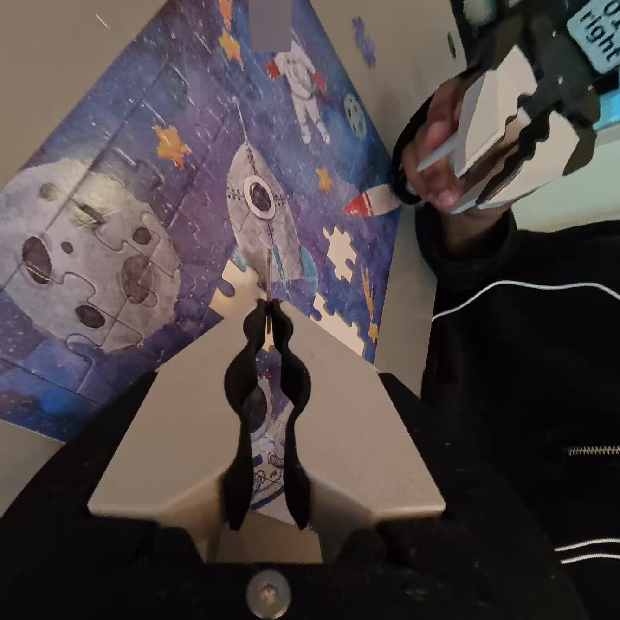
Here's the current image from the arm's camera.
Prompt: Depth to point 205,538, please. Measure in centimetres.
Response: ~7.1cm.

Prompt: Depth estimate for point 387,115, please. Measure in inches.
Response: ~13.9in.

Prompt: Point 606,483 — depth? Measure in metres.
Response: ~0.289m.

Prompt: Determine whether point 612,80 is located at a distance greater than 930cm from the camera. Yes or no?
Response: No.

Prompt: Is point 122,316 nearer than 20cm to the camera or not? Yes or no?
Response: Yes.

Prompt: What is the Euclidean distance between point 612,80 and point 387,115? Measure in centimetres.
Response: ~475.5cm.

